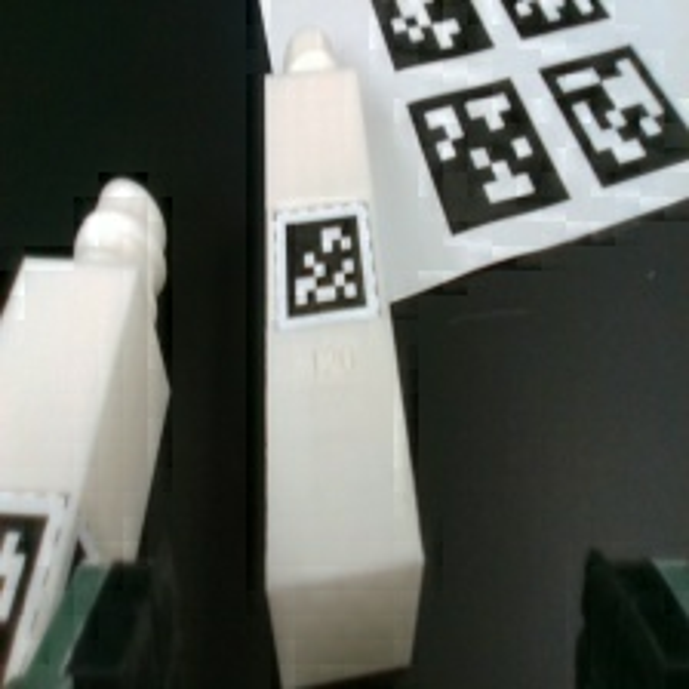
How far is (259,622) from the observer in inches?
4.70

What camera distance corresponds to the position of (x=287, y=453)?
0.104 meters

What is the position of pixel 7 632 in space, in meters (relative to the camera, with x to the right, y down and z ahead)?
(-0.063, 0.030, 0.089)

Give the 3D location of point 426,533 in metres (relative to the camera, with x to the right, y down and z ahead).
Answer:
(0.020, 0.029, 0.128)

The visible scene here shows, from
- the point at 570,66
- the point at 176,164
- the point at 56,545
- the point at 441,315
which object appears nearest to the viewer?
the point at 56,545

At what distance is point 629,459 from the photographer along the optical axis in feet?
0.448

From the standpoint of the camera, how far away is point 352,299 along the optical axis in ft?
0.398

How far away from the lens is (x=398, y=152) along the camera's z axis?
189 mm

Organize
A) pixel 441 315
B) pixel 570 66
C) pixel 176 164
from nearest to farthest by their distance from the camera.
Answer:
pixel 441 315 < pixel 176 164 < pixel 570 66

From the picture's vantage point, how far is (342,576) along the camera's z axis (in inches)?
3.68

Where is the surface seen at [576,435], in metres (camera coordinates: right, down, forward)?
(0.065, 0.015, 0.140)

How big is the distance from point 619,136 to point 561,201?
0.037 m

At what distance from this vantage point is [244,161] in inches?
7.45

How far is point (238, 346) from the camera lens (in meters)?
0.153

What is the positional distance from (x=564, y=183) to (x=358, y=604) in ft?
0.431

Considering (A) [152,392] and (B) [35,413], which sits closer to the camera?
(B) [35,413]

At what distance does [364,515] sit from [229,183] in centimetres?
11.3

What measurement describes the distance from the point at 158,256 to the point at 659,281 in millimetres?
162

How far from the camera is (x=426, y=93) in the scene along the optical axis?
20.5 centimetres

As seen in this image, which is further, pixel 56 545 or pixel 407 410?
pixel 407 410

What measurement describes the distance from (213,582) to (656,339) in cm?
13.9

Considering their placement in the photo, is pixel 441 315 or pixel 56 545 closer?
pixel 56 545
